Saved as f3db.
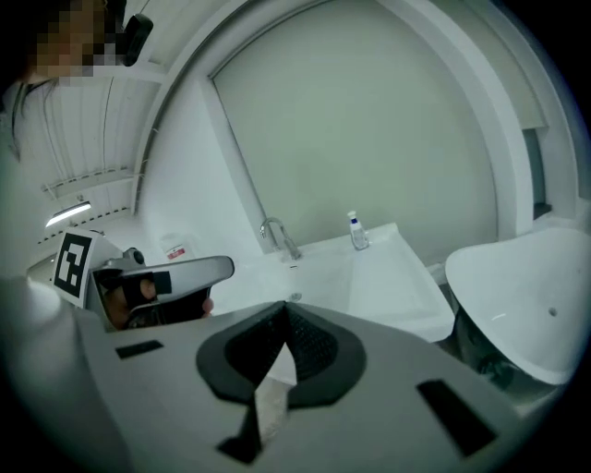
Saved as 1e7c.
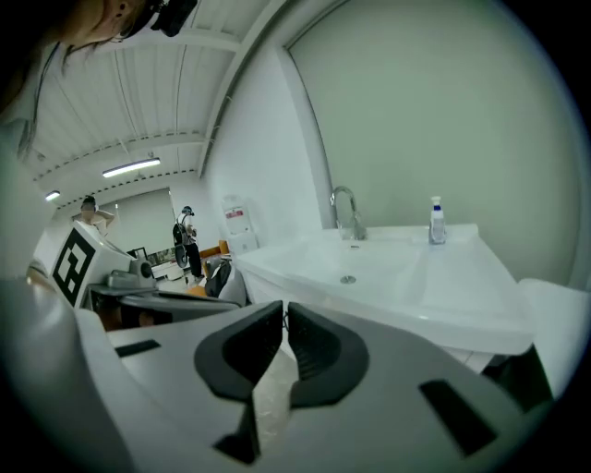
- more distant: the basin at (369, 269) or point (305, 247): point (305, 247)
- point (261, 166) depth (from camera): 121.3 cm
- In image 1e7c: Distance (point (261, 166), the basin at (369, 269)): 120.5 cm
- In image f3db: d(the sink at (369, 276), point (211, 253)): 129.9 cm
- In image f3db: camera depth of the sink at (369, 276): 37.4 cm
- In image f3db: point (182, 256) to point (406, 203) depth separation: 68.4 cm
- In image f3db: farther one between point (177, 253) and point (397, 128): point (177, 253)
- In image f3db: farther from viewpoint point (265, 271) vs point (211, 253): point (211, 253)
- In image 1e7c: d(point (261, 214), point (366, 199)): 100.7 cm
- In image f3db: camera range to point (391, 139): 54.0 cm
